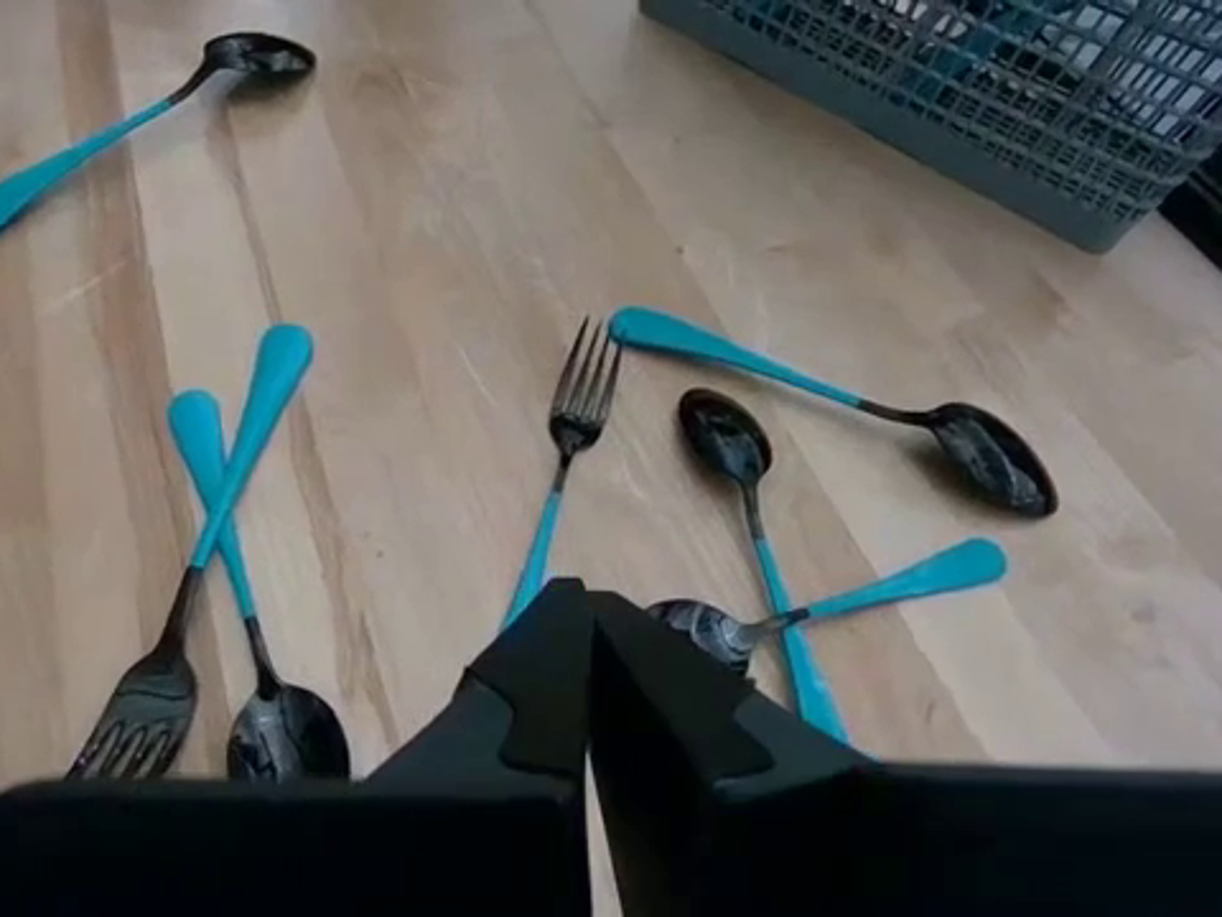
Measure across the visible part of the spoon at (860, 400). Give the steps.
Real span ~ 18.5 cm
Edge pixels: (640, 305), (1051, 483)
Apparent span = sqrt((1051 - 640)**2 + (483 - 305)**2) = 448 px
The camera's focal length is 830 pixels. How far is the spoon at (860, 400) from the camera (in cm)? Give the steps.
Distance from the camera = focal length * real span / apparent span = 830 * 18.5 / 448 = 34.3 cm
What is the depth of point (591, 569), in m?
0.297
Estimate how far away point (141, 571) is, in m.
0.274
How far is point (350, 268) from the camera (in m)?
0.360
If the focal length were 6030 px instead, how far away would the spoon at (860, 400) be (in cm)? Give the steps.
Distance from the camera = focal length * real span / apparent span = 6030 * 18.5 / 448 = 249.0 cm
